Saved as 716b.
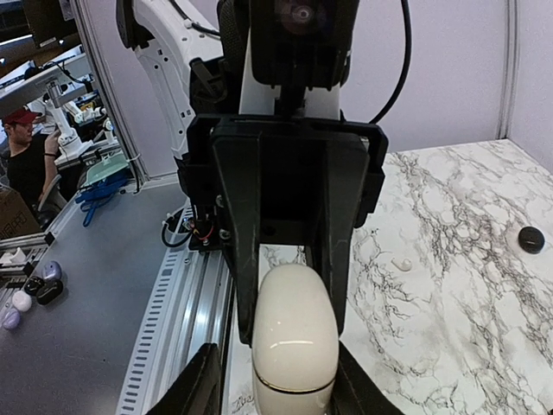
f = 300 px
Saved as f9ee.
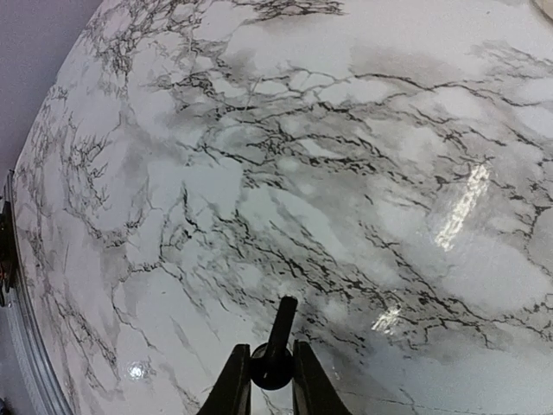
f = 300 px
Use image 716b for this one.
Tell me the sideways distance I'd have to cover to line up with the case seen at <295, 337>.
Right by 0.2 inches.
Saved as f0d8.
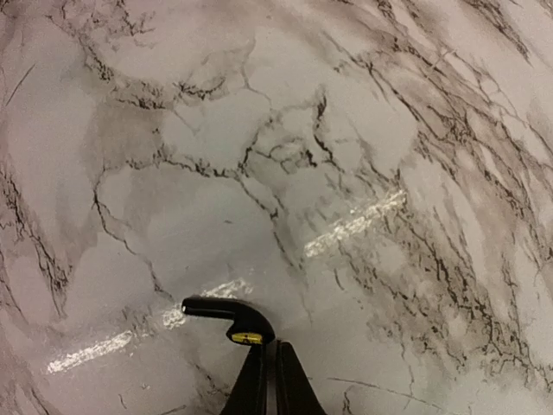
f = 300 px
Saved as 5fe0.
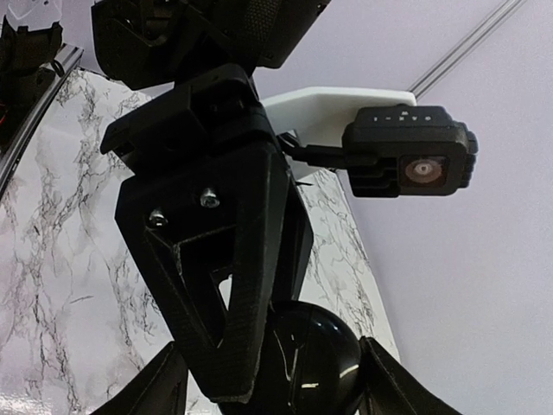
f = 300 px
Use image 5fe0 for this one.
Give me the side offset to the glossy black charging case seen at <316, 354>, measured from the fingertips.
Right by 0.5 inches.
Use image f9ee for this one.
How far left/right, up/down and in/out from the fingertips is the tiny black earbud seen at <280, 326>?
Right by 0.1 inches / up by 0.4 inches / forward by 0.2 inches.
